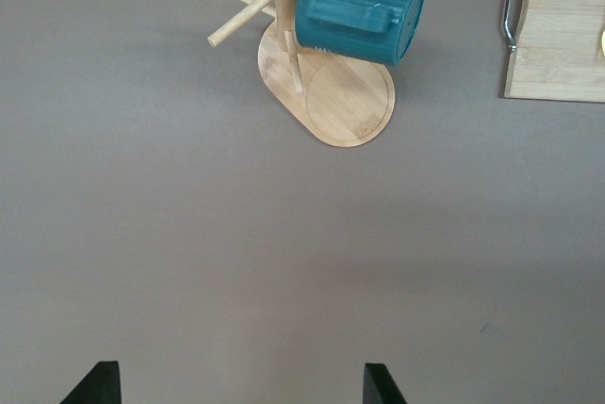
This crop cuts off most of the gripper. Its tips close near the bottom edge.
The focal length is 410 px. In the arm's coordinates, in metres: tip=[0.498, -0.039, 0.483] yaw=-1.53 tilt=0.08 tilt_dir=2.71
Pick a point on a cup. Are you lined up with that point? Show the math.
Cup: at (359, 15)
Where the gripper would land: (273, 220)
Error right in the picture ≈ 0.081 m
Error up in the picture ≈ 0.205 m
Picture right, in the arm's axes = (cos(yaw), sin(yaw)) = (cos(-1.53), sin(-1.53)) = (0.041, -0.999)
Picture up, in the arm's axes = (-sin(yaw), cos(yaw)) = (0.999, 0.041)
Move = error right × picture right + error up × picture up = 0.081 × (0.041, -0.999) + 0.205 × (0.999, 0.041) = (0.208, -0.073) m
Goal = tip + move = (0.498, -0.039) + (0.208, -0.073) = (0.706, -0.112) m
Length of the move = √(0.208² + (-0.073)²) = 0.220 m
Lined up (within 0.02 m)? 0.220 ≥ 0.02, so no
